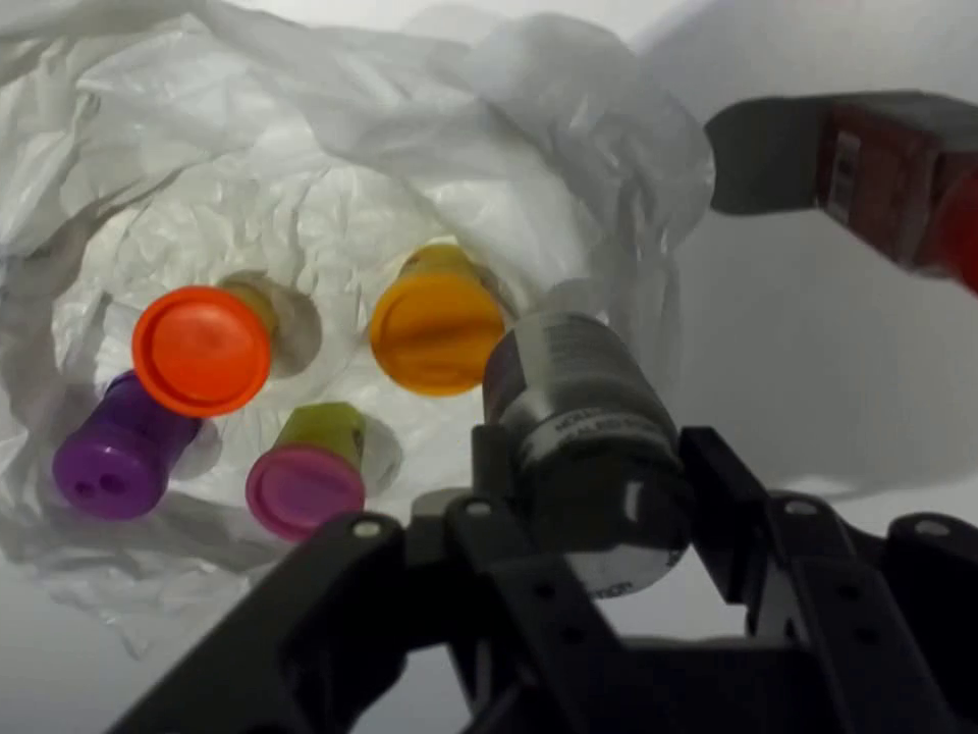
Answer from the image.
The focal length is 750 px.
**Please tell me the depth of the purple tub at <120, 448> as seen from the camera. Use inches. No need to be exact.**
12 inches

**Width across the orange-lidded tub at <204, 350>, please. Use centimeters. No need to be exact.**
5 centimeters

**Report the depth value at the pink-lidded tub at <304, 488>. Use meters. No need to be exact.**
0.32 meters

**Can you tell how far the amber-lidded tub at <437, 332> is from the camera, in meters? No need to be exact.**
0.28 meters

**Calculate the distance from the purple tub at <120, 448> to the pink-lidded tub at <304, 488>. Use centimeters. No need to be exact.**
8 centimeters

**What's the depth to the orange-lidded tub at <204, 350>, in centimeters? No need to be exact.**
28 centimeters

